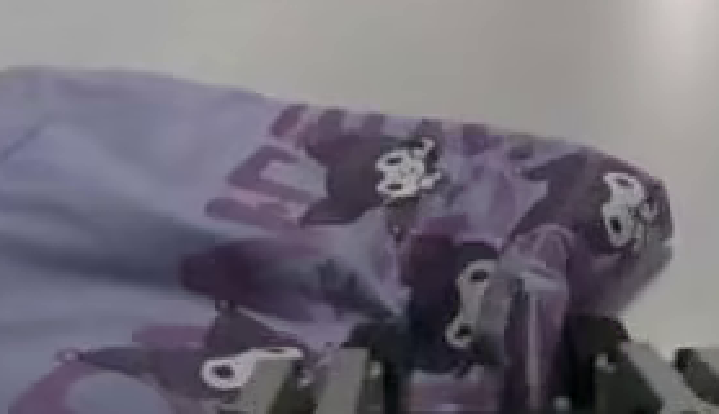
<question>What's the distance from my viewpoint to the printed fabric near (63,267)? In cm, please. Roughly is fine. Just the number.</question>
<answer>27</answer>
